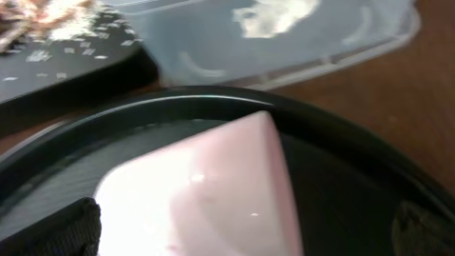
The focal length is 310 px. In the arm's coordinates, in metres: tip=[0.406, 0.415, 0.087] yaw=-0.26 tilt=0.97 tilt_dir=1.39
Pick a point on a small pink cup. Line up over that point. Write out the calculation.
Small pink cup: at (199, 207)
Going straight down, the gripper lands at: (255, 232)
Gap right in the picture ≈ -0.024 m
Gap up in the picture ≈ 0.010 m
Picture right, in the arm's axes = (cos(yaw), sin(yaw)) = (cos(-0.26), sin(-0.26)) = (0.966, -0.257)
Picture up, in the arm's axes = (-sin(yaw), cos(yaw)) = (0.257, 0.966)
Move = gap right * picture right + gap up * picture up = -0.024 * (0.966, -0.257) + 0.010 * (0.257, 0.966) = (-0.021, 0.016) m
Goal = tip + move = (0.406, 0.415) + (-0.021, 0.016) = (0.385, 0.431) m
Distance to move = sqrt((-0.021)^2 + 0.016^2) = 0.026 m
Lined up before moving (within 0.02 m)? 0.026 >= 0.02, so no
